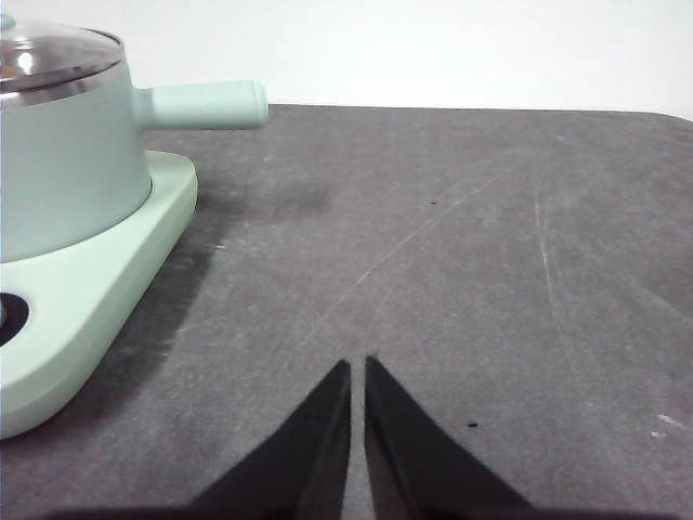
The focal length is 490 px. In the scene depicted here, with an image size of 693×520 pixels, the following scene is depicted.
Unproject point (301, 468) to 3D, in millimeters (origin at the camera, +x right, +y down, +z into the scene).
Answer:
(-8, 32, 75)

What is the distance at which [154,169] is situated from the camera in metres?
0.359

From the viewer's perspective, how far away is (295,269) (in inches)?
14.15

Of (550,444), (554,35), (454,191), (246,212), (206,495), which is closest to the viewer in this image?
(206,495)

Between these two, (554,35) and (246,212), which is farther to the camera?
(554,35)

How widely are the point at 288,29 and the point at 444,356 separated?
519 mm

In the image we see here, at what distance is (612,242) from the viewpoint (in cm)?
40.2

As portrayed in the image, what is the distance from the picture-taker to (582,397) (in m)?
0.267

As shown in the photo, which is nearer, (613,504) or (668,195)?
(613,504)

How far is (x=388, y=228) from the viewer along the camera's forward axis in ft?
1.355

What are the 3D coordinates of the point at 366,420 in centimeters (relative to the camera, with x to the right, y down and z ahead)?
(0.3, 3.8, 11.4)

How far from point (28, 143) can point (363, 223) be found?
0.244 meters

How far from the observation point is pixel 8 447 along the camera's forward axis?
0.232 metres

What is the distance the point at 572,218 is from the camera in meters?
0.434

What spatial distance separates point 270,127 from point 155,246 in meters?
0.348

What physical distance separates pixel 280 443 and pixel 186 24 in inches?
26.87

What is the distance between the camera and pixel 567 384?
0.274 meters
